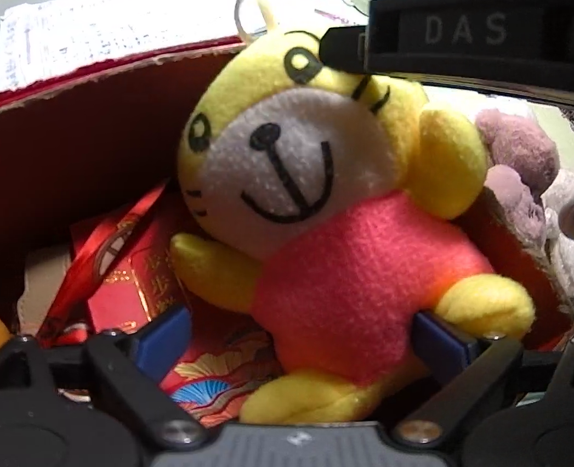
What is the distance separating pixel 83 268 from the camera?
0.180 m

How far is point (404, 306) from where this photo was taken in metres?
0.129

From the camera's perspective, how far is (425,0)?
2.63 inches

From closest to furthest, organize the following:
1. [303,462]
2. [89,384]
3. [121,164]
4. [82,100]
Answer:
[303,462], [89,384], [82,100], [121,164]

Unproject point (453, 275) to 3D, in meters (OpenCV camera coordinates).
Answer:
(0.057, 0.015, 0.133)

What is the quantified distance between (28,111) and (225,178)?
0.307 feet

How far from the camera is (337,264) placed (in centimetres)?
13.5

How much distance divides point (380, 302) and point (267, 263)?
4.6 cm

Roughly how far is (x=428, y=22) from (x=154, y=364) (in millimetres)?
111

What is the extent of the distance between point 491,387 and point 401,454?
0.100ft

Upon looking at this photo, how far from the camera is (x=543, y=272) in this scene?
0.441ft

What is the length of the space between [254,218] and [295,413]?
0.071 metres

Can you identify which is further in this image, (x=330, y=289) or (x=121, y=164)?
(x=121, y=164)

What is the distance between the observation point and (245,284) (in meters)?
0.159

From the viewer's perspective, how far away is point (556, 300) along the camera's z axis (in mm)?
130

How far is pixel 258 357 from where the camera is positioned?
184 mm

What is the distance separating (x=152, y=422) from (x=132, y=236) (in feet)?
0.501

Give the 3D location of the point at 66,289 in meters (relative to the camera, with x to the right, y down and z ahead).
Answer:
(-0.107, 0.028, 0.176)

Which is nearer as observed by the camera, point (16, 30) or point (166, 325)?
point (166, 325)

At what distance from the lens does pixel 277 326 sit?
14.8 centimetres

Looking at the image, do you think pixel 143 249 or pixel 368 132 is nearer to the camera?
pixel 368 132

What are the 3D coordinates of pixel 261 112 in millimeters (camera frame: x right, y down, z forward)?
(-9, -43, 143)

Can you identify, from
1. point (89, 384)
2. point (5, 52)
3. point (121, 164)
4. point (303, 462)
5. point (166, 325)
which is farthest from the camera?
point (5, 52)
